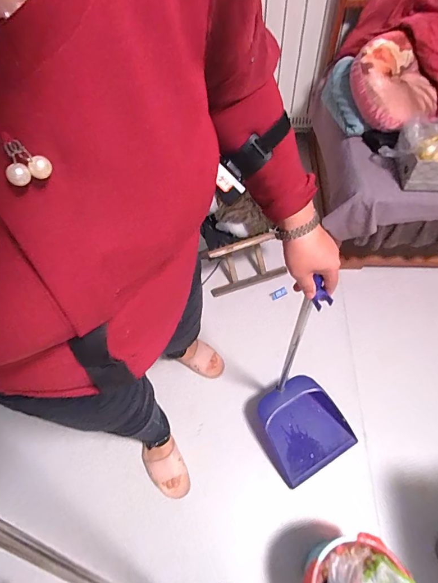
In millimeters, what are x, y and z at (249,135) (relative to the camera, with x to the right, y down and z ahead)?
(35, -184, 412)

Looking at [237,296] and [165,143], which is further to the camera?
[237,296]

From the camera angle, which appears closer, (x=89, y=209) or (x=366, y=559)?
(x=89, y=209)

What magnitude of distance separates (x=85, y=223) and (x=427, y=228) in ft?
4.09

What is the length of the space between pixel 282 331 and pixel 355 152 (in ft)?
2.28

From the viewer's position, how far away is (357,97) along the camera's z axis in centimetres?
118.7

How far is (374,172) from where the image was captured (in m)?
1.15

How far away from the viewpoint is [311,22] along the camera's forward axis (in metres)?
1.50

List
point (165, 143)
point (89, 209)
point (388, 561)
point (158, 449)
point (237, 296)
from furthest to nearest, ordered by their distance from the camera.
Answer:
point (237, 296), point (158, 449), point (388, 561), point (165, 143), point (89, 209)

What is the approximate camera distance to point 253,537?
3.403 feet

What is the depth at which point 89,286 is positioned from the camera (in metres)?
0.22

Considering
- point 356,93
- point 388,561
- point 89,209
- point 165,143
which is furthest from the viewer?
point 356,93

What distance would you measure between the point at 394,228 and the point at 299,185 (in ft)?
2.81

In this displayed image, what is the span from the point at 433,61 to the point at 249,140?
43.42 inches

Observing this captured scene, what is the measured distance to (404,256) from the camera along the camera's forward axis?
1436 millimetres

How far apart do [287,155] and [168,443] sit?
944 millimetres

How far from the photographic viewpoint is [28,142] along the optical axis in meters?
0.15

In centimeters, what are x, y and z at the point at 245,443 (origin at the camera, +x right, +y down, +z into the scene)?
(9.1, 52.5, 118.1)

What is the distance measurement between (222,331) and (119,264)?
1.15 meters

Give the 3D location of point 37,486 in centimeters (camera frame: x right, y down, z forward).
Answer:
(-56.0, 60.5, 105.3)

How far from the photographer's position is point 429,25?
45.14 inches

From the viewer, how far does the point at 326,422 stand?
111.9 cm

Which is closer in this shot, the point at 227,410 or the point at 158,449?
the point at 158,449
